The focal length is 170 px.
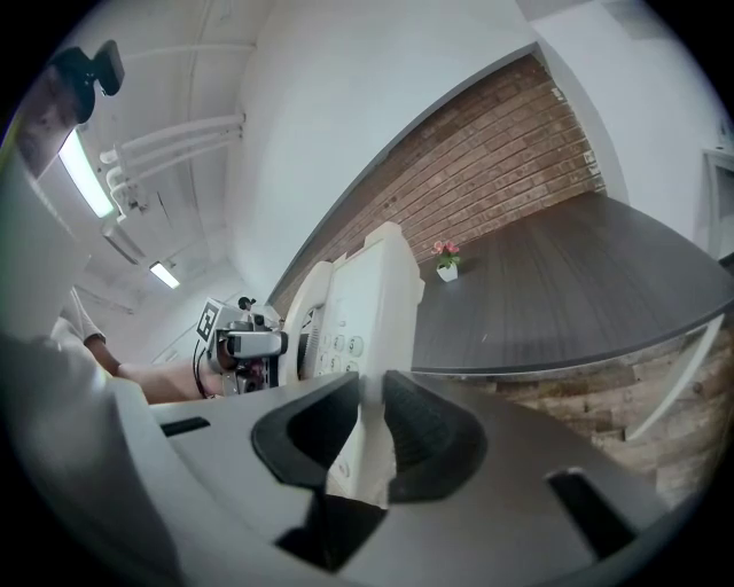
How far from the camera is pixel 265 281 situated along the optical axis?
9.554ft

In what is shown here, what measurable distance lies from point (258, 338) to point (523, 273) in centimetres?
62.0

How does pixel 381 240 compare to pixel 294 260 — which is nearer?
pixel 381 240

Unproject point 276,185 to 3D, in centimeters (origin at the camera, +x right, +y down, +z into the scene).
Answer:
(-85.3, -94.2, 129.8)

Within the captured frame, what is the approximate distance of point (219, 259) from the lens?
358.6 centimetres

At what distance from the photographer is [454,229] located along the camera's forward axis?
91.6 centimetres

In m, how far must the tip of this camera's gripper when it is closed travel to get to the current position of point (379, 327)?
0.033

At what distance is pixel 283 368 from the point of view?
6.66 inches

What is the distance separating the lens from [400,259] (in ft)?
0.466

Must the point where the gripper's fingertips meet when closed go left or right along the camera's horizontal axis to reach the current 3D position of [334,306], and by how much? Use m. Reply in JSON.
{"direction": "left", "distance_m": 0.032}

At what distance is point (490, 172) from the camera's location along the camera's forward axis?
0.645 m

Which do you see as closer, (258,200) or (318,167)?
(318,167)

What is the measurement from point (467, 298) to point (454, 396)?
1.666 ft

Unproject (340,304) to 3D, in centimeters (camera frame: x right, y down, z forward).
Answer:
(-3.1, 1.3, 16.4)

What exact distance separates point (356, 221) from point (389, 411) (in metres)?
1.321

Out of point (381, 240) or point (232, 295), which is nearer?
point (381, 240)

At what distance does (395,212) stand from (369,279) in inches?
41.40

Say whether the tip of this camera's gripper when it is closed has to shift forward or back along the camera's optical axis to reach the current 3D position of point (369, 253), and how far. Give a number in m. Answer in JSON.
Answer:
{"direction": "forward", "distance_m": 0.048}

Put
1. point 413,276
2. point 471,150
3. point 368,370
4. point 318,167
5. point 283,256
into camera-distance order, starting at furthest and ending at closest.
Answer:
1. point 283,256
2. point 318,167
3. point 471,150
4. point 413,276
5. point 368,370

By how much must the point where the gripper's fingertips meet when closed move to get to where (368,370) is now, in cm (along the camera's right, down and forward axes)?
(0.4, 0.3, 0.8)

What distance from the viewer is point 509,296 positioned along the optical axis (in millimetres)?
384

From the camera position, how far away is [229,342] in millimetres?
182

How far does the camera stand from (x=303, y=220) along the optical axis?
4.531 ft

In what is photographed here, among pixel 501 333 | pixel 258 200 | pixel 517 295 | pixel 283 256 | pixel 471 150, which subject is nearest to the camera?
pixel 501 333

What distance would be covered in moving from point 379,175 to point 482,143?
607 millimetres

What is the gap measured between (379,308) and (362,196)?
1.187m

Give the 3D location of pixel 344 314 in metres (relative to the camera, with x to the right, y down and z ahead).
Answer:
(-0.025, 0.022, 0.153)
